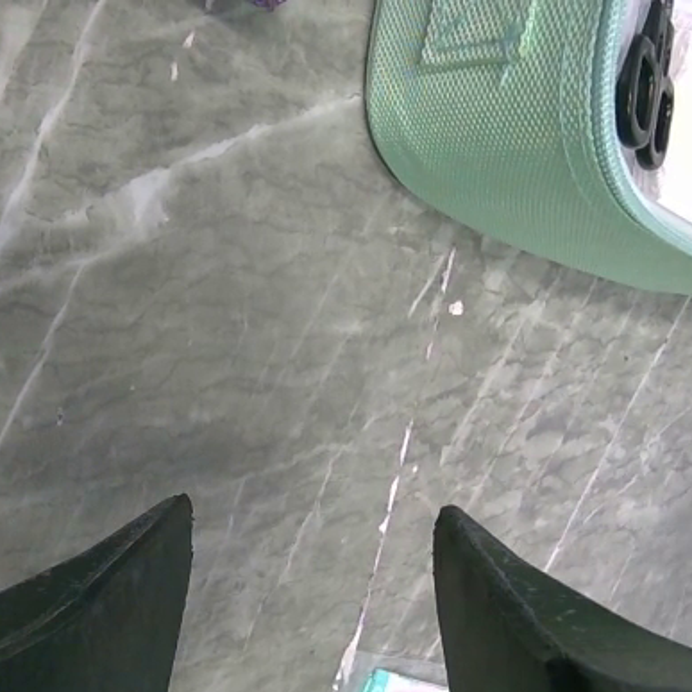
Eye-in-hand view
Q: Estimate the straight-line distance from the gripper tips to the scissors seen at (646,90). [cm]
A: 19.0 centimetres
